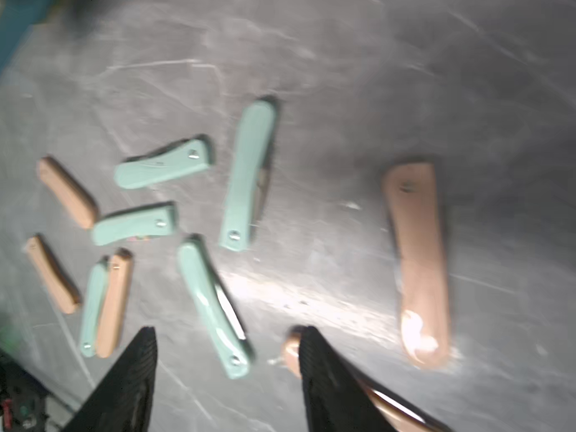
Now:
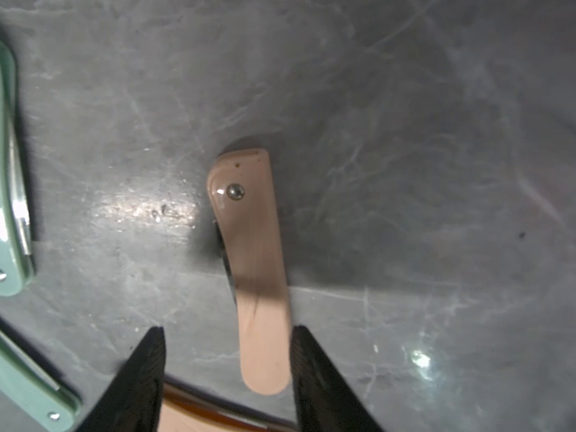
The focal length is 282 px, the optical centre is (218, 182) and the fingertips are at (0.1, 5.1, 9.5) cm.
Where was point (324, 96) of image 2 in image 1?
[473, 130]
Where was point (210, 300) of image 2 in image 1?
[375, 277]
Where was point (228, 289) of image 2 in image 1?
[392, 269]
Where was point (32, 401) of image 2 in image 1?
[223, 344]
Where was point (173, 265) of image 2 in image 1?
[349, 245]
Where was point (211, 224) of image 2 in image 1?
[384, 212]
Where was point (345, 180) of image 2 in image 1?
[494, 187]
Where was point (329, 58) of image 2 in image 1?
[478, 109]
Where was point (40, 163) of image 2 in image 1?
[274, 170]
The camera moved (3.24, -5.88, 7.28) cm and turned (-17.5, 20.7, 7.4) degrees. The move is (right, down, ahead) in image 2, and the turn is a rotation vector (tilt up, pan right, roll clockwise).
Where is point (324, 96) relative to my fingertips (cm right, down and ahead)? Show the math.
Match in image 1: (473, 130)
Lens distortion: small
Without the rotation = (473, 130) rotated by (17.5, -20.7, -7.4) degrees = (333, 31)
Shift in y = 31 - 96 = -65 px
Pixels from centre = 31 - 182 = -151 px
Depth = (focal length · move down - pixels from centre · move ahead) / shift = (282 · (-5.88) - (-151) · 7.28) / (-65) = (-1658.16 - (-1099.28)) / (-65) = -558.88 / (-65) = 8.6 cm
Right of the camera = (x - centre x) · depth / focal length = (324 - 218) · 8.6 / 282 = 3.2 cm
Down from the camera = (y - centre y) · depth / focal length = (96 - 182) · 8.6 / 282 = -2.6 cm
From the fingertips = (right, down, depth) - fingertips = (3.2, -2.6, 8.6) - (0.1, 5.1, 9.5) = (3.1, -7.7, -0.9) cm
Between the fingers? no
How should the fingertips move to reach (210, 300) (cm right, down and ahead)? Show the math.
Match in image 1: (375, 277)
Lens distortion: small
Without the rotation = (375, 277) rotated by (17.5, -20.7, -7.4) degrees = (260, 170)
Shift in y = 170 - 300 = -130 px
Pixels from centre = 170 - 182 = -12 px
Depth = (focal length · move down - pixels from centre · move ahead) / shift = (282 · (-5.88) - (-12) · 7.28) / (-130) = (-1658.16 - (-87.36)) / (-130) = -1570.8 / (-130) = 12.1 cm
Right of the camera ≈ -0.3 cm
Down from the camera ≈ 4.7 cm
From the fingertips = (right, down, depth) - fingertips = (-0.3, 4.7, 12.1) - (0.1, 5.1, 9.5) = (-0.4, -0.4, 2.6) cm
Between the fingers? no
